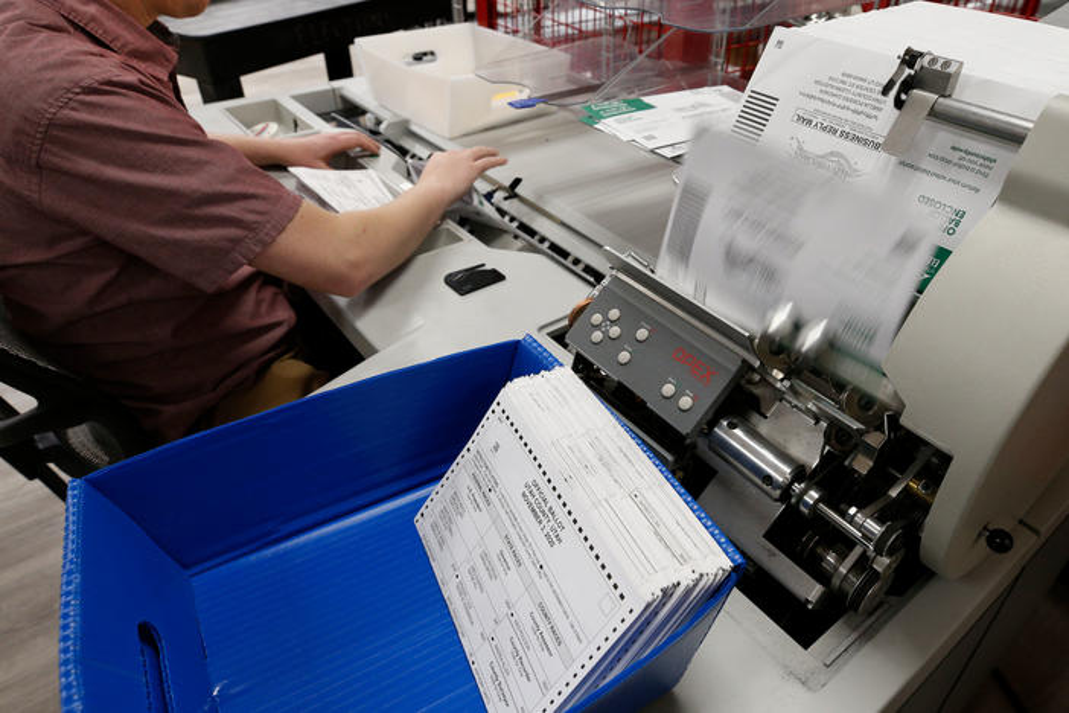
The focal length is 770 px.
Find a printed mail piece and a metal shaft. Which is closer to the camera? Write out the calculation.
Printed mail piece: at (855, 128), depth ≈ 65.0 cm
Metal shaft: at (981, 119), depth ≈ 56.5 cm
Comparison: 56.5 < 65.0
Closer: metal shaft
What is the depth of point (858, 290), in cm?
55.4
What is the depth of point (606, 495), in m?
0.568
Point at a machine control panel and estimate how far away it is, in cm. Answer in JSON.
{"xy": [655, 354], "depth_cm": 68.3}
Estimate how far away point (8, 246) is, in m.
0.796
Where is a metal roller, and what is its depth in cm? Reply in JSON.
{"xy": [754, 456], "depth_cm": 62.9}
